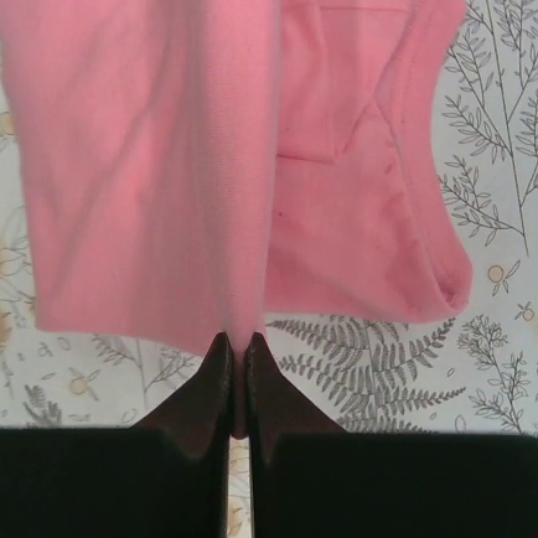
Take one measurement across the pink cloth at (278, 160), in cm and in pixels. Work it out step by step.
Physical span ~ 21.1 cm
Edges: (21, 168), (430, 156)
Apparent span = sqrt((430 - 21)**2 + (168 - 156)**2) = 409 px
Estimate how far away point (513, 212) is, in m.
0.249
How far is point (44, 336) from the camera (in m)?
0.276
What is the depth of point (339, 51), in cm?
23.4
